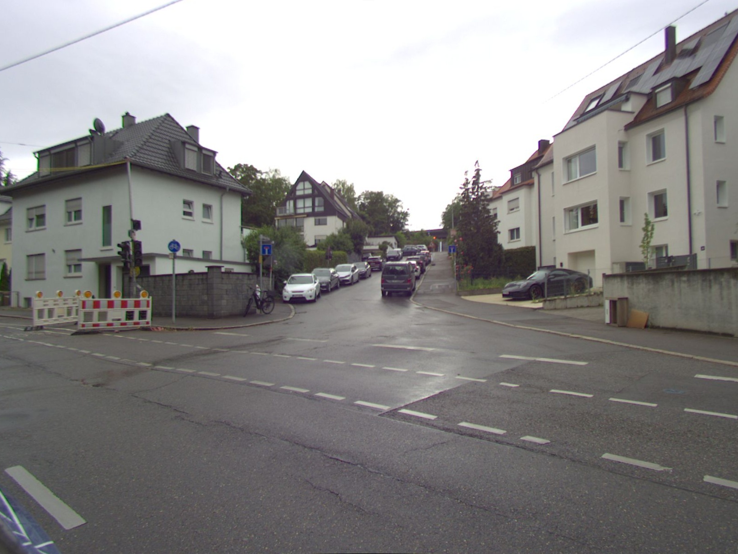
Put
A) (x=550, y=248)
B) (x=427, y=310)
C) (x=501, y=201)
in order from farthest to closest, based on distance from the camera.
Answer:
(x=501, y=201) → (x=550, y=248) → (x=427, y=310)

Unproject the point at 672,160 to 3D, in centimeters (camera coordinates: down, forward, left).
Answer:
(-559, 2268, -1504)

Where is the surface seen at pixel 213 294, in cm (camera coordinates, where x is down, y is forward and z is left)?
(63, 1729, 581)

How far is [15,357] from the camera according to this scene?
987cm

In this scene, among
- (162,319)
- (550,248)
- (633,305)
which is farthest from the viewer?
(550,248)

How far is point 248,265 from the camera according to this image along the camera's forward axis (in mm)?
31785

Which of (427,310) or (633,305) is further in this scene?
(427,310)

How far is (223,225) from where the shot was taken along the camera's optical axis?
29936 millimetres

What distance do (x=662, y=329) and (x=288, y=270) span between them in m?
20.7

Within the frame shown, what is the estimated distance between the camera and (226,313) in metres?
17.7

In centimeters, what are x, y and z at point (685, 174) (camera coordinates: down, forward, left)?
(-479, 2211, -1527)

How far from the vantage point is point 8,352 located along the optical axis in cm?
1074

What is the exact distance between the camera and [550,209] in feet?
104

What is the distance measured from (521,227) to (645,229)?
74.1ft

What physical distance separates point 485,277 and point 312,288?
496 inches

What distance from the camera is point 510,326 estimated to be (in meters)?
13.7

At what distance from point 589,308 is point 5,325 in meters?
23.4

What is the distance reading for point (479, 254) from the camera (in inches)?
1224

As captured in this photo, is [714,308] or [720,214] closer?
[714,308]

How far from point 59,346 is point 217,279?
620 centimetres

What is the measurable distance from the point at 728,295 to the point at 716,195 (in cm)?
1408

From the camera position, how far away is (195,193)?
92.0 feet
